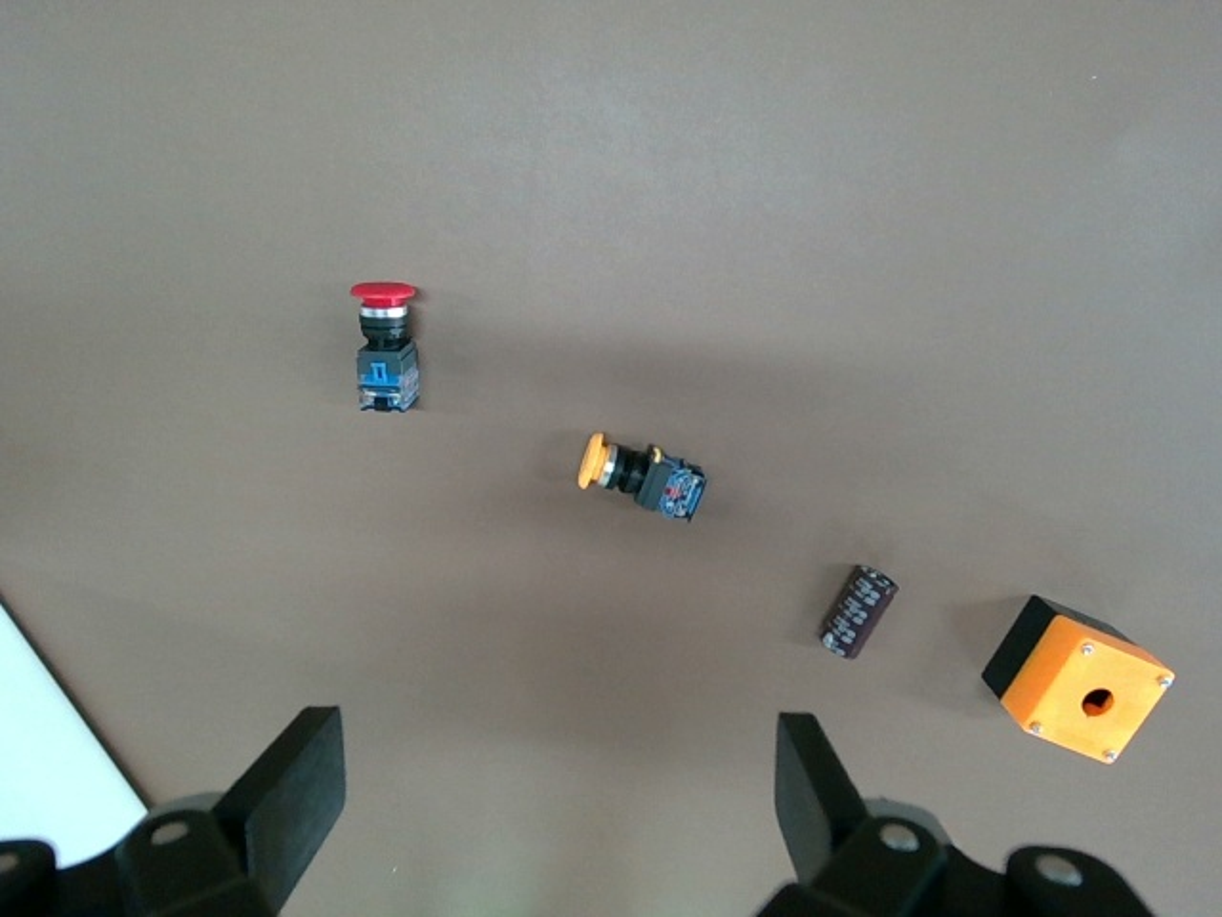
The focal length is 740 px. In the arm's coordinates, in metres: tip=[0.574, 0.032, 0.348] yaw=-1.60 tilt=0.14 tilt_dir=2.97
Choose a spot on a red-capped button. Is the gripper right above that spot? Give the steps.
Red-capped button: pixel (384, 295)
Where the gripper would land: (604, 420)
Error right in the picture ~ -0.132 m
Error up in the picture ~ 0.086 m
Picture right, in the arm's axes = (cos(yaw), sin(yaw)) = (cos(-1.60), sin(-1.60)) = (-0.029, -1.000)
Picture up, in the arm's axes = (-sin(yaw), cos(yaw)) = (1.000, -0.029)
Move = error right * picture right + error up * picture up = -0.132 * (-0.029, -1.000) + 0.086 * (1.000, -0.029) = (0.090, 0.130) m
Goal = tip + move = (0.574, 0.032) + (0.090, 0.130) = (0.664, 0.162) m
Length of the move = sqrt(0.090**2 + 0.130**2) = 0.158 m
Lined up (within 0.02 m)? 0.158 >= 0.02, so no
